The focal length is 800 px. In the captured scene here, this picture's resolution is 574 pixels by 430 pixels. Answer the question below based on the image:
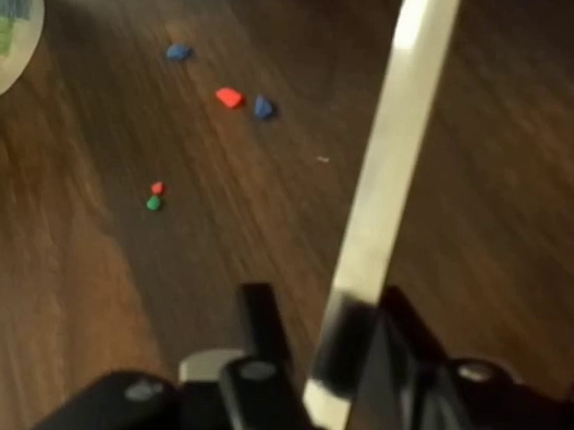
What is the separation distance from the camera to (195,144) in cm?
25.9

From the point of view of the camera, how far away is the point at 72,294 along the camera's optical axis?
27.3 cm

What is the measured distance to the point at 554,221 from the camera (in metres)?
0.185

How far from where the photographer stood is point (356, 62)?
0.756 feet

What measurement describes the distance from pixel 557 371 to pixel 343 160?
79mm

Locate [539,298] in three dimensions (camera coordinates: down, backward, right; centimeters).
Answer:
(1.8, -18.1, 5.3)

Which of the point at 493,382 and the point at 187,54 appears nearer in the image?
the point at 493,382

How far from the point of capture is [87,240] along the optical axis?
27.7 cm

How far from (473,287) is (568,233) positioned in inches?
0.91

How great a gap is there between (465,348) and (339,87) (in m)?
0.084

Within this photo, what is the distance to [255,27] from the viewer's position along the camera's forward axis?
0.260m

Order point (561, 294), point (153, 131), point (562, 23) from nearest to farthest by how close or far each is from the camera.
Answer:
point (561, 294), point (562, 23), point (153, 131)

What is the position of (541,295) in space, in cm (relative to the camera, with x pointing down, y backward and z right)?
(1.8, -18.1, 5.4)

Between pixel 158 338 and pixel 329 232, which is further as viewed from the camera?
pixel 158 338

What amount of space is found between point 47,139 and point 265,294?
0.181m

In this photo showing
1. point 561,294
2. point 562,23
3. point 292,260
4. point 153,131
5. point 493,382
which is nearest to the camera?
point 493,382

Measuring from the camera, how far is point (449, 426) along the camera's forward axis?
5.24 inches

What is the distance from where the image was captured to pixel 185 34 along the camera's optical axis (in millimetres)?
279

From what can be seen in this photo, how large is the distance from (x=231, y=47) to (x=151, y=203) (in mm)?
57

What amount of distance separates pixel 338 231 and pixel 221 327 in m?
0.044

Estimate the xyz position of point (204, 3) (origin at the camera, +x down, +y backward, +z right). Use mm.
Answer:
(-73, -279, -29)

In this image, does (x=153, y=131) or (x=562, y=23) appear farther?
(x=153, y=131)

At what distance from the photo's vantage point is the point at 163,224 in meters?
0.256
